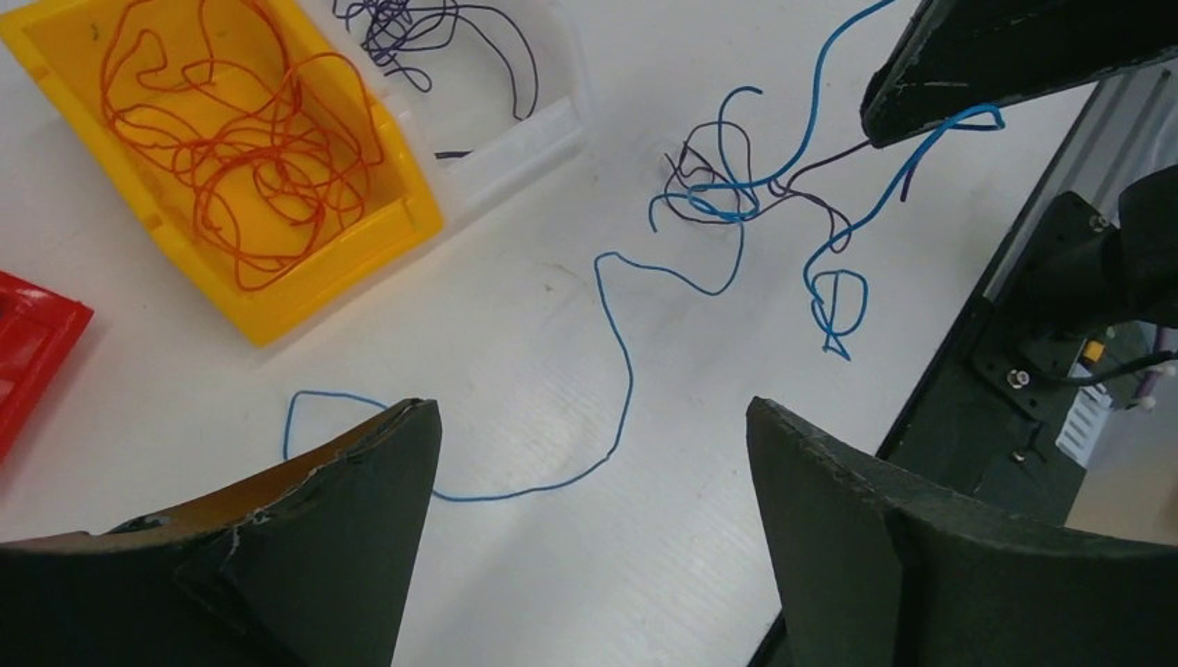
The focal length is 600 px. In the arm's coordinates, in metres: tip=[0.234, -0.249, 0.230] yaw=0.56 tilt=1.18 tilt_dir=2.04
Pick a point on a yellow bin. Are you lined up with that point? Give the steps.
Yellow bin: pixel (59, 34)
Where the gripper would land if lowered vertically: (511, 480)
Offset right in the image ≈ -0.230 m
Offset up in the image ≈ 0.198 m
Image right, in the arm's axes = (cos(yaw), sin(yaw)) = (cos(0.56), sin(0.56)) = (0.847, 0.531)
Image up, in the arm's axes = (-sin(yaw), cos(yaw)) = (-0.531, 0.847)
Move = offset right × image right + offset up × image up = -0.230 × (0.847, 0.531) + 0.198 × (-0.531, 0.847) = (-0.300, 0.046) m
Target = tip + move = (0.234, -0.249) + (-0.300, 0.046) = (-0.066, -0.203) m
Distance to move = √((-0.300)² + 0.046²) = 0.304 m
Lined up (within 0.02 m)? 0.304 ≥ 0.02, so no
